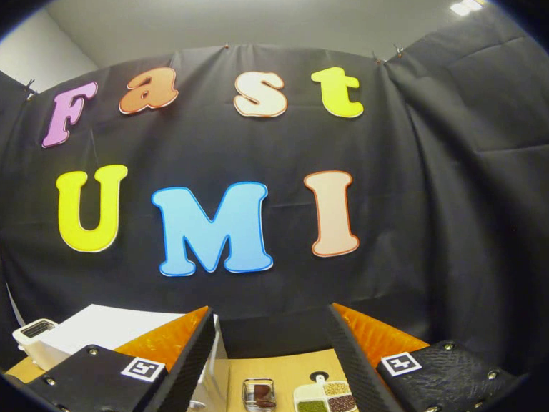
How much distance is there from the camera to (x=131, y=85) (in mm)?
608

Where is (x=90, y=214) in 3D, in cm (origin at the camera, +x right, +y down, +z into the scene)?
(-58.2, 2.6, 55.2)

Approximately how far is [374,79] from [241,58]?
22.94 inches

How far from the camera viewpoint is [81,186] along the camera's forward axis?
0.55 meters

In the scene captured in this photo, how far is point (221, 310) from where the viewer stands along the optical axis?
62.4cm

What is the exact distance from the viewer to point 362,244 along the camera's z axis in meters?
0.73

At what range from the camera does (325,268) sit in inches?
27.64

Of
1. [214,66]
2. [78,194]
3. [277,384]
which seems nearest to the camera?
[277,384]

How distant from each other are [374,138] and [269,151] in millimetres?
408

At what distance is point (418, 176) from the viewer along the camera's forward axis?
2.387ft

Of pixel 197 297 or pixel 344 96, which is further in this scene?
pixel 344 96

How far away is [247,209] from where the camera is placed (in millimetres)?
681

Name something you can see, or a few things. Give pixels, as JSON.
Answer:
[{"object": "small container", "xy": [259, 395]}]

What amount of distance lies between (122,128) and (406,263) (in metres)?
1.12

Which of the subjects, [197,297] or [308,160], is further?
[308,160]

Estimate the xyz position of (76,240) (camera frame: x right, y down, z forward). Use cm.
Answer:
(-64.6, 12.2, 52.7)

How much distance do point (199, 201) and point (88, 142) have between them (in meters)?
0.48

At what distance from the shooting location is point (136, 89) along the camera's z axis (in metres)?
0.61
